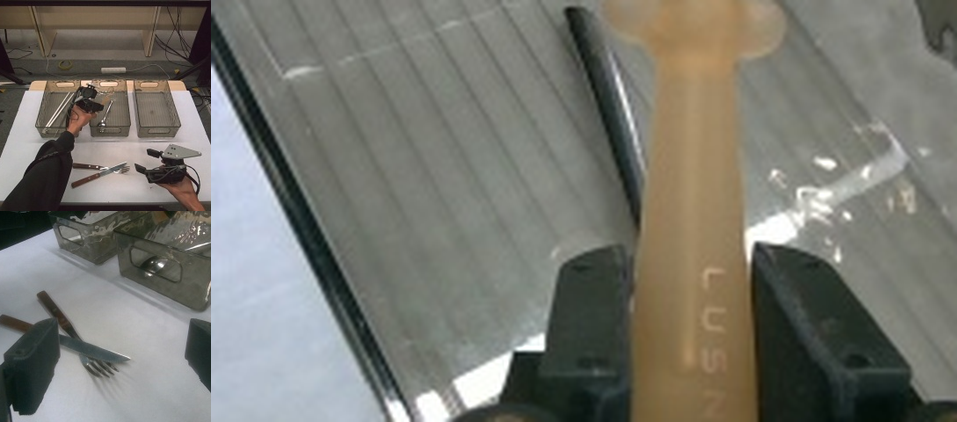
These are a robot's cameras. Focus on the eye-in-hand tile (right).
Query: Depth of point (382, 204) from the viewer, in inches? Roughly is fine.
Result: about 8 in
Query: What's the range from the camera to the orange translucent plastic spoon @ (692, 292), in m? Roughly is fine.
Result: about 0.09 m
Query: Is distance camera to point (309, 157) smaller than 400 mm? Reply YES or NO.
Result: YES
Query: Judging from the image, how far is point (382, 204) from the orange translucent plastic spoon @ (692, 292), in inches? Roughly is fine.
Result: about 5 in
